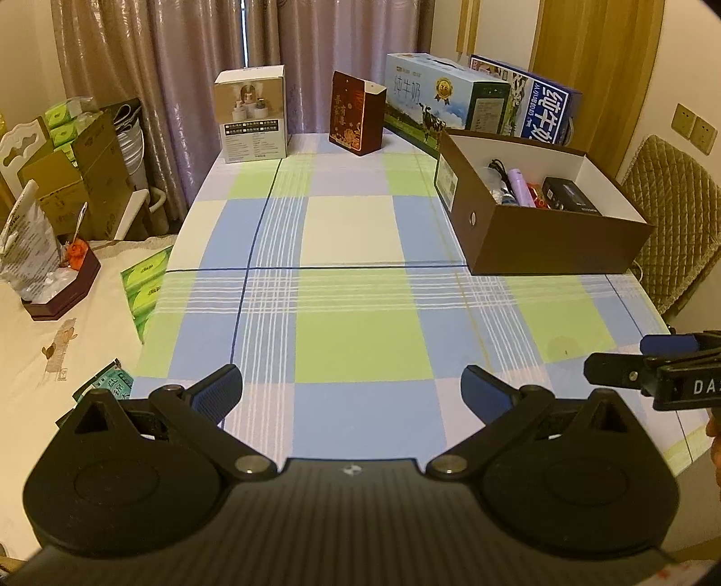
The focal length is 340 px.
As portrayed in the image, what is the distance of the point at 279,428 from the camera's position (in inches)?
11.91

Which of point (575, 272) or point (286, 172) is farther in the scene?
point (286, 172)

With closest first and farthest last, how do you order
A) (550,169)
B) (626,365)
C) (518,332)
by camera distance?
(626,365) → (518,332) → (550,169)

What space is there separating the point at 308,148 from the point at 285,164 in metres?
0.086

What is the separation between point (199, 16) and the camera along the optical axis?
3.240 feet

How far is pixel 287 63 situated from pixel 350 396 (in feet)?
4.833

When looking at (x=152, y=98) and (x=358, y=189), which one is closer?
(x=358, y=189)

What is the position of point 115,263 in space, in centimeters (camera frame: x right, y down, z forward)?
(-71.2, -7.0, 82.9)

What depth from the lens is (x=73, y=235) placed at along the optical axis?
82.2 centimetres

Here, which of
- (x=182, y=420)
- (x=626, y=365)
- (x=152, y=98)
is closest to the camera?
(x=182, y=420)

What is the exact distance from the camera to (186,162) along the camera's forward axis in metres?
1.504

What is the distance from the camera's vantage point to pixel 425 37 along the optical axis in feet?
3.928

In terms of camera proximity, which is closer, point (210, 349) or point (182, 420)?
point (182, 420)

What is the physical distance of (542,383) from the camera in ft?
1.108

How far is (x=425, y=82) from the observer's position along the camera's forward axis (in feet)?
1.993

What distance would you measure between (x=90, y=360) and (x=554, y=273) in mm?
973

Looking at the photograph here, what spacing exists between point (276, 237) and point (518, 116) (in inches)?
24.38

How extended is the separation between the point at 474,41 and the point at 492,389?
1.185 metres

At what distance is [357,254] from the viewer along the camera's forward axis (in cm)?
47.7

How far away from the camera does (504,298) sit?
0.431 metres

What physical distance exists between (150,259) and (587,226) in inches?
34.77

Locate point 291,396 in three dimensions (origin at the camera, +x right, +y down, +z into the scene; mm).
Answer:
(-62, 112, 329)

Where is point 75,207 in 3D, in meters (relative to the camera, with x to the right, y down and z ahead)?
(-0.906, -0.260, 0.805)
